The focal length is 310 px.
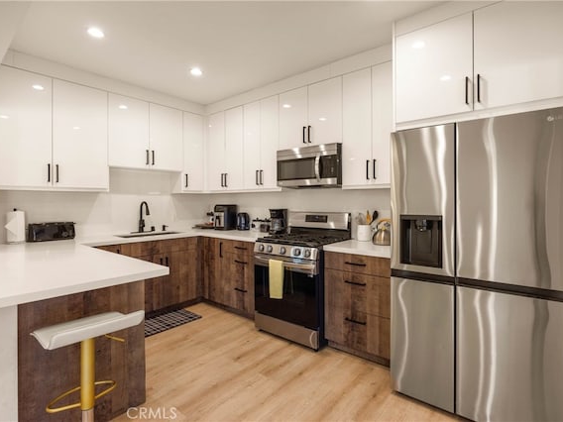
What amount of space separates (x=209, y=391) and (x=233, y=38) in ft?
8.66

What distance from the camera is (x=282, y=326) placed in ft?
9.42

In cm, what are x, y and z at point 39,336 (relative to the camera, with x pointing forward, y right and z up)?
(132, -101, -52)

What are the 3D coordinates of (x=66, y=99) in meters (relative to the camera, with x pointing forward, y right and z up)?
(3.04, -2.06, 1.07)

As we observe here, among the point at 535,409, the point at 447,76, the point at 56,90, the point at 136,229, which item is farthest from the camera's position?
the point at 136,229

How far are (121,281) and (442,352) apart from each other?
1849 mm

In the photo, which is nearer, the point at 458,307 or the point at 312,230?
the point at 458,307

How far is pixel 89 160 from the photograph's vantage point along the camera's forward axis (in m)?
3.19

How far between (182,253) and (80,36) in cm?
226

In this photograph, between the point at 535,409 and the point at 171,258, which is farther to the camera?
the point at 171,258

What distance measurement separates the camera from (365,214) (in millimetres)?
3096

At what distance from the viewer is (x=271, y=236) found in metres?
3.27

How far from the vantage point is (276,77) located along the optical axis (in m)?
3.32

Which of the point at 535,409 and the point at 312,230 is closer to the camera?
the point at 535,409

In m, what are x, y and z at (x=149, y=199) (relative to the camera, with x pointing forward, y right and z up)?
(4.00, -1.69, 0.14)

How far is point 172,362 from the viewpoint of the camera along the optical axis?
2507mm

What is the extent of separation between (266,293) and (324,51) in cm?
228

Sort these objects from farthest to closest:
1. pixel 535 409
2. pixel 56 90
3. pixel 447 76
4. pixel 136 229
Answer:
pixel 136 229, pixel 56 90, pixel 447 76, pixel 535 409

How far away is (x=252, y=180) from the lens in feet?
12.2

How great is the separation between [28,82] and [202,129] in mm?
1878

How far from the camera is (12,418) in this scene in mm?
1348

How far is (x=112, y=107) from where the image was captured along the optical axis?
3358 millimetres

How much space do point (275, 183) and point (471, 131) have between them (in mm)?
2087
